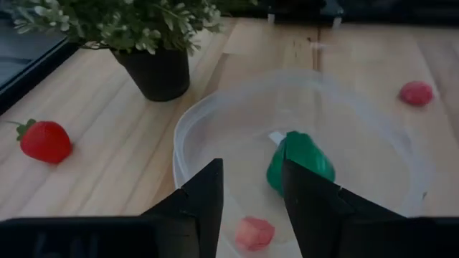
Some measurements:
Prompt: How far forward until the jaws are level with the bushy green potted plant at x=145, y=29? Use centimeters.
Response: 9.0 cm

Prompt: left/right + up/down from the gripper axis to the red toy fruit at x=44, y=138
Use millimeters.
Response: 198 mm left, then 30 mm down

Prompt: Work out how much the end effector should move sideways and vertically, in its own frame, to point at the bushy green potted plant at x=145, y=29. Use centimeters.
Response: 7.4 cm left, then 6.8 cm up

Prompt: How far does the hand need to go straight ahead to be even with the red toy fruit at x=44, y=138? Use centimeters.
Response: 11.7 cm

